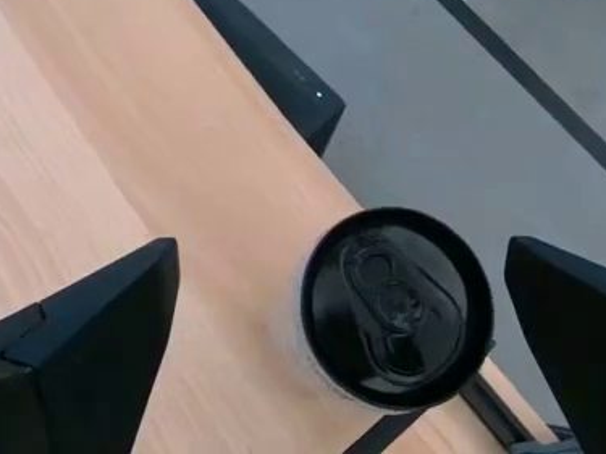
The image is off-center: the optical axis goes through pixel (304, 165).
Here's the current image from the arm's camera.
Where is the black lid located with respect to the camera? Answer as x, y, z in metres, with axes x right, y down, z forward.
(0.027, 0.036, 0.146)
